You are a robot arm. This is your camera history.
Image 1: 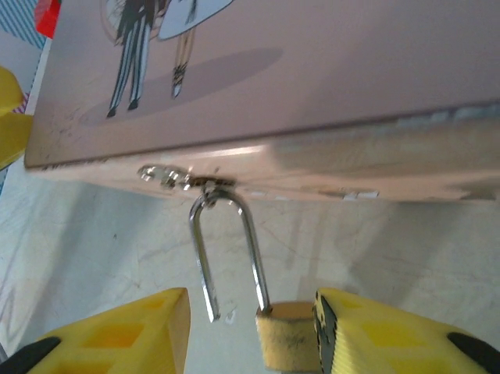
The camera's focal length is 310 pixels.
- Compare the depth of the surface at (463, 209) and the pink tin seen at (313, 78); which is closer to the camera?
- The pink tin seen at (313, 78).
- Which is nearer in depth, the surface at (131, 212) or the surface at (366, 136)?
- The surface at (366, 136).
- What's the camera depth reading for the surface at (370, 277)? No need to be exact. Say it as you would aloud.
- Five inches.
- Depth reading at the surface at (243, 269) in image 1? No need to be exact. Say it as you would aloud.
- Seven inches.
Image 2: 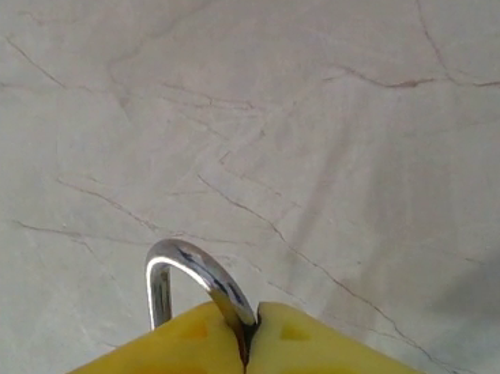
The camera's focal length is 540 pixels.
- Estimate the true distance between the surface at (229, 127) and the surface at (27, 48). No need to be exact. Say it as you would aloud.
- Three inches.
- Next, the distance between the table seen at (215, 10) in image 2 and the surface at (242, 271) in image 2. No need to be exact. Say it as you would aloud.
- Three inches.
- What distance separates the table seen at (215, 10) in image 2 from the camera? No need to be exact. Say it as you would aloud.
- Six inches.
